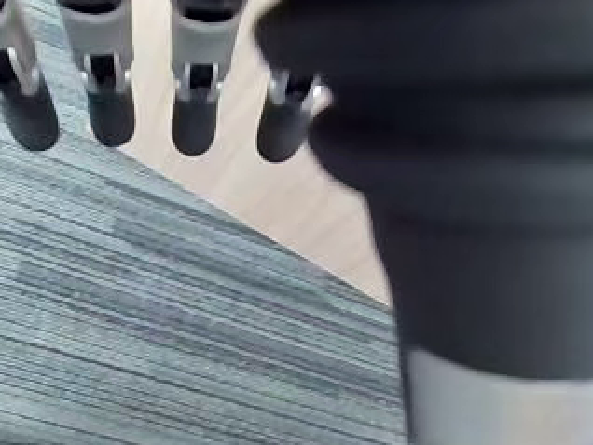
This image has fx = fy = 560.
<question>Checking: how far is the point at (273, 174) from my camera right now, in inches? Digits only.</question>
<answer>18.5</answer>
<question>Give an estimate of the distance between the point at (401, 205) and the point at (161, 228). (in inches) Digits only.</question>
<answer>20.7</answer>
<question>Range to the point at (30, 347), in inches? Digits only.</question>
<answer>17.8</answer>
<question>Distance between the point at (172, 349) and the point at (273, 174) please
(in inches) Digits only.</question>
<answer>7.5</answer>
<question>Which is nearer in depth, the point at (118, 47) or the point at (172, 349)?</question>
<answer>point at (118, 47)</answer>
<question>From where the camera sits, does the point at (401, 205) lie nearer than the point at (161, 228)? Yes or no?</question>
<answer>Yes.</answer>
